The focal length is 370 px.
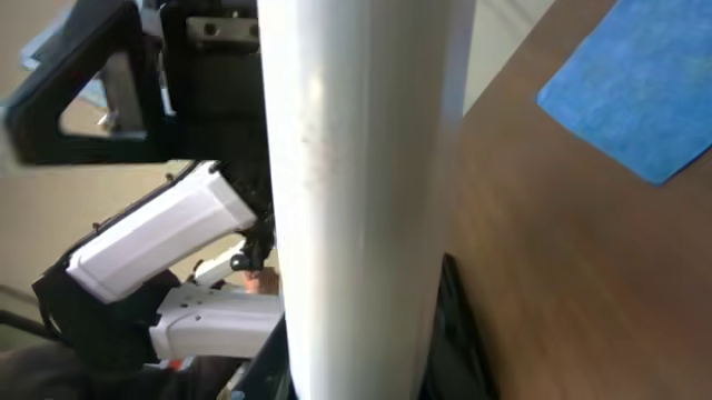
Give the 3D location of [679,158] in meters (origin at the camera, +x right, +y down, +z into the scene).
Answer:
(0.298, -0.040, 0.331)

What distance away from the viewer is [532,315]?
15.52 inches

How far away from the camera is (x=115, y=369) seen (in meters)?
0.34

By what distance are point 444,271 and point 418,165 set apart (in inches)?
21.30

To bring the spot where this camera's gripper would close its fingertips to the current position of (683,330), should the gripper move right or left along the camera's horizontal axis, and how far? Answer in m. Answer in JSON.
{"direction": "right", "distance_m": 0.244}

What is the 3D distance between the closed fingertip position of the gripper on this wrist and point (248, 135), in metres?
0.11

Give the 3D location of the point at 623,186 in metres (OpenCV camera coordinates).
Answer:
(0.276, -0.017, 0.369)

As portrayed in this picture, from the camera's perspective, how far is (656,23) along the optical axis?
0.43 metres

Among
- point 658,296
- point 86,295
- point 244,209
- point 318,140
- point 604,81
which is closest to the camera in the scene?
point 318,140

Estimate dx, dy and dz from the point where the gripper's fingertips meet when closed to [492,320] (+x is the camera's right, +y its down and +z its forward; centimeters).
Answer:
(17.0, 11.1, 34.7)

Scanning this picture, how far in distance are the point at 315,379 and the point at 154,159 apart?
12.7 centimetres

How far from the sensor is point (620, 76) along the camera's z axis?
445 millimetres

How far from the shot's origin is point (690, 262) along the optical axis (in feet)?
0.93

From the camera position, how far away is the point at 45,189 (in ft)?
4.71

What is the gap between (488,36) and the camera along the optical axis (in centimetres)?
148.3

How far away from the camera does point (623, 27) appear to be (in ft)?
1.58

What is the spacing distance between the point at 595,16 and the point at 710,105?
0.30 m

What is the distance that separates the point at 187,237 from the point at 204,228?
0.02 meters

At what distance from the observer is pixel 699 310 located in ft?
0.87

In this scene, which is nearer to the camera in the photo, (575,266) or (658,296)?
(658,296)

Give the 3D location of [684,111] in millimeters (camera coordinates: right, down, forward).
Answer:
(319, -87, 348)

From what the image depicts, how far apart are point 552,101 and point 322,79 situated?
600mm

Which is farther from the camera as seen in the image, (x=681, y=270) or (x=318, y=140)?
(x=681, y=270)

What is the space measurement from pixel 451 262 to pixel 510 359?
196 mm

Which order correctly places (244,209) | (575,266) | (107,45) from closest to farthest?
(107,45) → (244,209) → (575,266)

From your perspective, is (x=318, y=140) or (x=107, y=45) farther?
(x=107, y=45)

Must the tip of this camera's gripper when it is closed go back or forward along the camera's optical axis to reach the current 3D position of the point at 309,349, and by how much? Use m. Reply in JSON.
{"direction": "back", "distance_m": 0.033}
